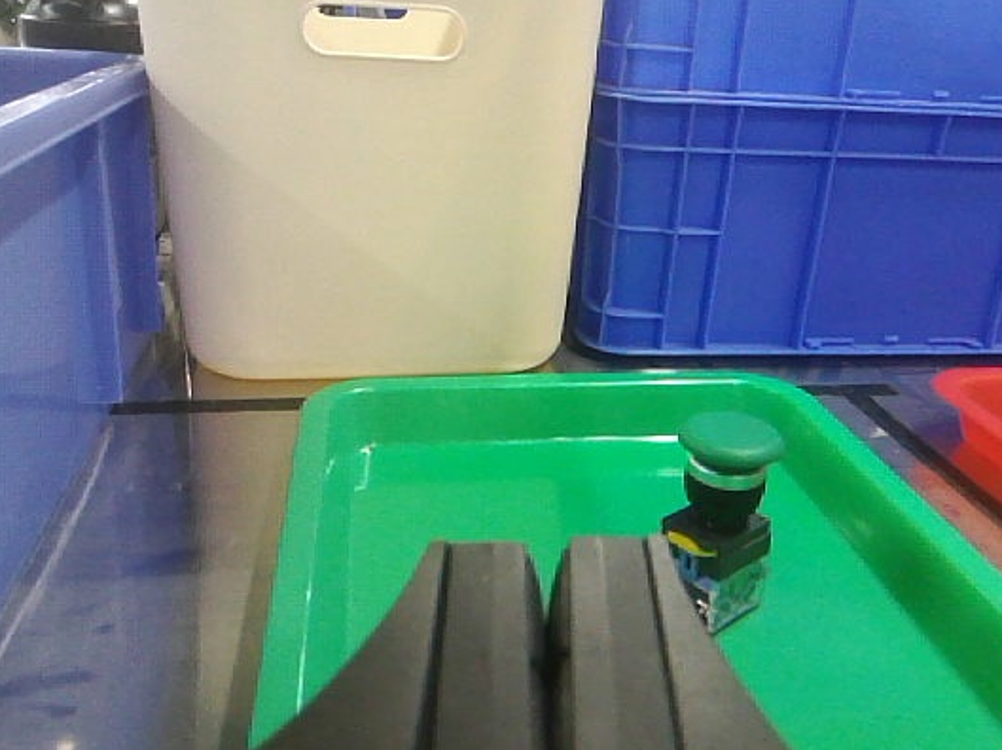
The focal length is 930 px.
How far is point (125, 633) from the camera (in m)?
0.33
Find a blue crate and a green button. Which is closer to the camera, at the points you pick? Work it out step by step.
Blue crate: at (749, 226), depth ≈ 57.4 cm
Green button: at (732, 444), depth ≈ 32.2 cm
Compare the depths: 32.2 < 57.4
Closer to the camera: green button
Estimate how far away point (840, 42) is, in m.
0.54
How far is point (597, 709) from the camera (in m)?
0.08
